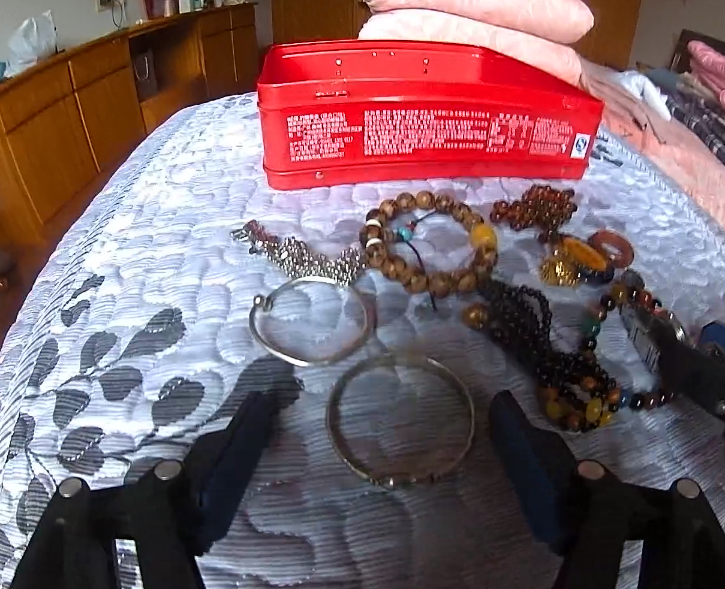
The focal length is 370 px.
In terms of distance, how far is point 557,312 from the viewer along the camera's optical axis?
0.500 ft

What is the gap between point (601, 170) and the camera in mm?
271

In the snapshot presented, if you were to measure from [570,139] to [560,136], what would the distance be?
0.42 inches

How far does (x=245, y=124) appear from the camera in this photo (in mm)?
319

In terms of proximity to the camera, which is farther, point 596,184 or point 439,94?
point 596,184

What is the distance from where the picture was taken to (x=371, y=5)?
2.679ft

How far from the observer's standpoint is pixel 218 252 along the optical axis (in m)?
0.180

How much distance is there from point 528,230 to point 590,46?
12.039 ft

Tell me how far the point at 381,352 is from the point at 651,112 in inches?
42.57

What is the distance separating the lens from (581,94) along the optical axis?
0.750 feet

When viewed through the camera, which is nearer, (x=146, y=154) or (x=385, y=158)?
(x=385, y=158)

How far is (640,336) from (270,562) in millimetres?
171

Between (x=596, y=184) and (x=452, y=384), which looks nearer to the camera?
(x=452, y=384)

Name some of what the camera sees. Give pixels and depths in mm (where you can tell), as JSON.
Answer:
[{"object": "wooden dresser", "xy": [97, 111], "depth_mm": 1153}, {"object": "wooden bead bracelet", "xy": [430, 247]}, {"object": "quilted bed cover", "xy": [138, 247], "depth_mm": 186}, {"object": "open red tin box", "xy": [427, 111], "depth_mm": 198}]

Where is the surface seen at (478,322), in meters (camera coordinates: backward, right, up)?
(-0.144, 0.047, -0.011)

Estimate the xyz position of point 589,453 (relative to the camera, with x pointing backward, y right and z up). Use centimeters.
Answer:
(-10.4, 8.0, -5.6)

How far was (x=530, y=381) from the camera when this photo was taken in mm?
127

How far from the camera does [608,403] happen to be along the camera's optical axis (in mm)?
101
